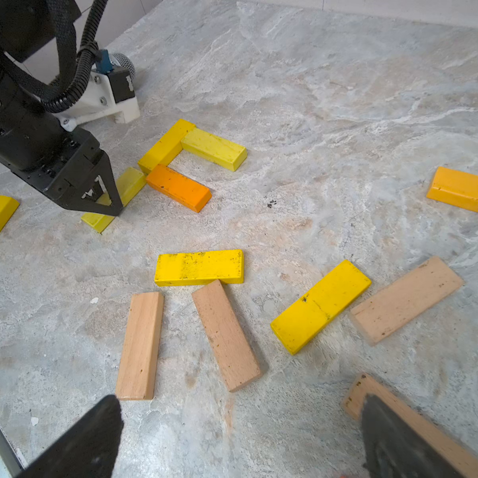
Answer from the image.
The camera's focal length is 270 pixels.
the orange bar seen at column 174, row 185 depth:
33 cm
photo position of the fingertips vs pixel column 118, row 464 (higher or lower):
higher
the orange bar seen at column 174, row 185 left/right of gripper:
left
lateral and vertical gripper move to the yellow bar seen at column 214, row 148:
3 cm to the left / 5 cm up
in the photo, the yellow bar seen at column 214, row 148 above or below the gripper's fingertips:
above
